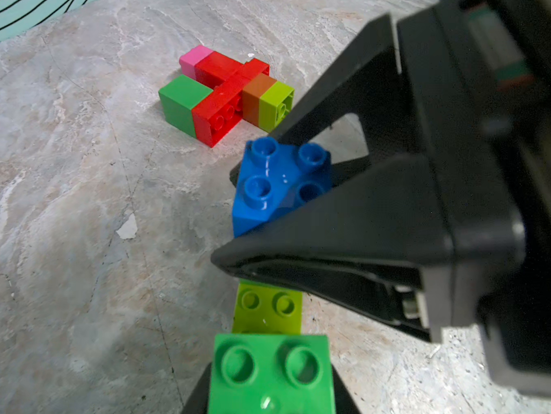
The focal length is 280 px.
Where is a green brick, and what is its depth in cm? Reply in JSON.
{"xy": [270, 392], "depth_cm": 6.8}
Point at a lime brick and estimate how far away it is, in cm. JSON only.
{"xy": [268, 305], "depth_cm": 11.5}
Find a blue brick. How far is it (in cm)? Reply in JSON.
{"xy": [279, 181], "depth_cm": 9.1}
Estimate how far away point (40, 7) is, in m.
0.369
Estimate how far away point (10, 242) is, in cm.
20.3
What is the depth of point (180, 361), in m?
0.168
